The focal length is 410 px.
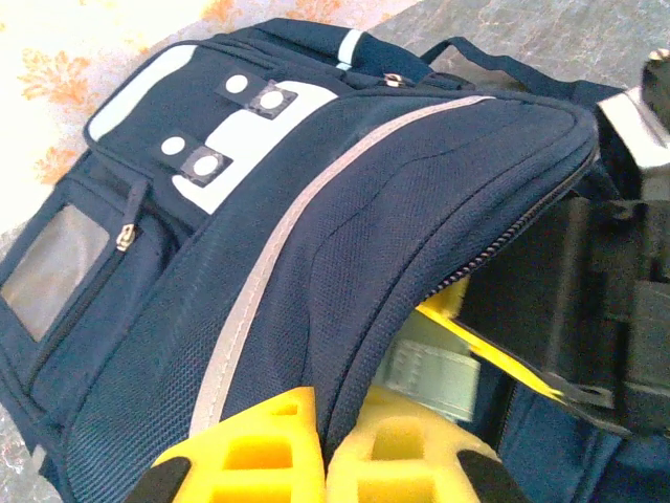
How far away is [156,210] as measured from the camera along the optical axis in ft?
0.837

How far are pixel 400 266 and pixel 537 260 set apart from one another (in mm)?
69

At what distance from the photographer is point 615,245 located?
12.3 cm

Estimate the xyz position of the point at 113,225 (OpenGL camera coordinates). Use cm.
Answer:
(-14.3, 1.8, -27.1)

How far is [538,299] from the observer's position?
4.93 inches

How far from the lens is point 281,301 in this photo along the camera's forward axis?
4.58 inches

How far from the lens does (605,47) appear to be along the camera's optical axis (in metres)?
0.332

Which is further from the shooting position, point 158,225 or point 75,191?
point 75,191

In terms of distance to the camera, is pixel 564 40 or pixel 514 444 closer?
pixel 514 444

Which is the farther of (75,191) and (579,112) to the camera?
(75,191)

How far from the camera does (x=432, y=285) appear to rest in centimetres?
8.6

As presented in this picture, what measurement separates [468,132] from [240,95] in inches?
7.97

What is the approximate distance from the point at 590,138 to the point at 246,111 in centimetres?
21.3

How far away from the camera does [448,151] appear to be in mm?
109

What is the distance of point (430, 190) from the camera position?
0.099m

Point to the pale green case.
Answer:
(445, 378)

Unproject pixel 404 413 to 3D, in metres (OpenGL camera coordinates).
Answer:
(0.013, -0.029, -0.074)

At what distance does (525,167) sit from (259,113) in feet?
0.653
